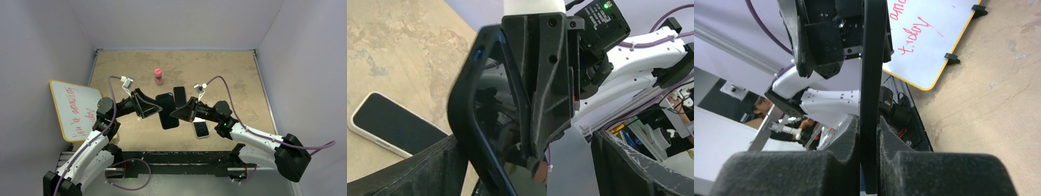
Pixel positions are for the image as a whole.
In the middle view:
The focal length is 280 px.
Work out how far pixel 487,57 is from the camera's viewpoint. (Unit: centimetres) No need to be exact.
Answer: Depth: 13 centimetres.
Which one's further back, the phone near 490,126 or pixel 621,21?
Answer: Pixel 621,21 is deeper.
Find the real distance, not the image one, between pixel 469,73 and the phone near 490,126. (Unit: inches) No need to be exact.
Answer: The distance is about 1 inch.
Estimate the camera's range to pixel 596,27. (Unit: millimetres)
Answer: Its depth is about 302 millimetres.
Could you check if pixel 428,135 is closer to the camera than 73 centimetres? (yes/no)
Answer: yes
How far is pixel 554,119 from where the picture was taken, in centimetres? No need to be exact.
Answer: About 24 centimetres from the camera.
